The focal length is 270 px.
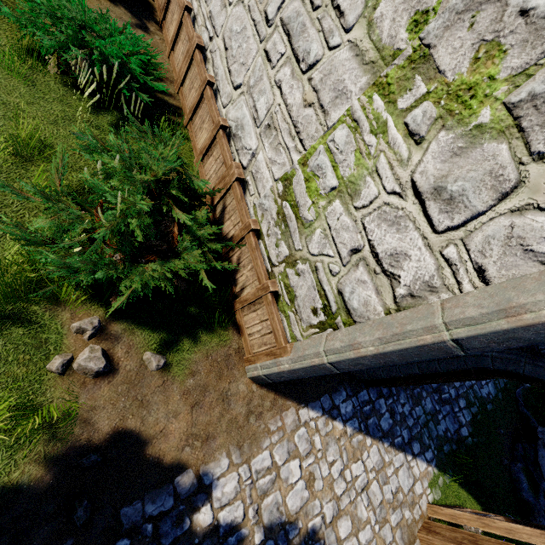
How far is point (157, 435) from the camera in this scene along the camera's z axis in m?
3.41

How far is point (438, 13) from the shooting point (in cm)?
235

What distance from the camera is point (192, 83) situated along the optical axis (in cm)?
548

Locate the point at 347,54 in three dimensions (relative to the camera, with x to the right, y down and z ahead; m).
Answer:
(0.84, -2.43, 3.03)

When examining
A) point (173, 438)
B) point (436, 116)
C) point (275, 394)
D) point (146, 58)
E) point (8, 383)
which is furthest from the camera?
point (146, 58)

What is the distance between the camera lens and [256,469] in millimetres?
3963

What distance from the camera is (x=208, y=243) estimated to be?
4.00m

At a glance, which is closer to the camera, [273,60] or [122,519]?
[122,519]

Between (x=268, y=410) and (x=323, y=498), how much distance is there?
65.9 inches

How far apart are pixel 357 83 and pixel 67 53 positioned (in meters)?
4.45

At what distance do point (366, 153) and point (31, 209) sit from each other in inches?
165

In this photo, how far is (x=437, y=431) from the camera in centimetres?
697

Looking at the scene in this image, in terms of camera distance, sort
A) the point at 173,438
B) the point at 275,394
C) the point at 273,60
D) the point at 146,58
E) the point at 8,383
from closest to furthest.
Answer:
the point at 8,383 → the point at 173,438 → the point at 273,60 → the point at 275,394 → the point at 146,58

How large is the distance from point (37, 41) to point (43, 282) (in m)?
3.72

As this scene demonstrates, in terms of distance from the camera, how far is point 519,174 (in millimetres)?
1990

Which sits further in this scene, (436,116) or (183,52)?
(183,52)

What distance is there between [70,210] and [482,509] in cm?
1049

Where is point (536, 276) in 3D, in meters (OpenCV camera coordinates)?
(1.82, 0.03, 1.88)

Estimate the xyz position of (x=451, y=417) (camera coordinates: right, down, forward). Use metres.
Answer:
(4.97, 4.03, 7.56)

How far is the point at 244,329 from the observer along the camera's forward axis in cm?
450

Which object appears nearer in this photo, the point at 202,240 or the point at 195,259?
the point at 195,259

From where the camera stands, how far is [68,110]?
14.2ft

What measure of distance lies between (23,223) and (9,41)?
318cm
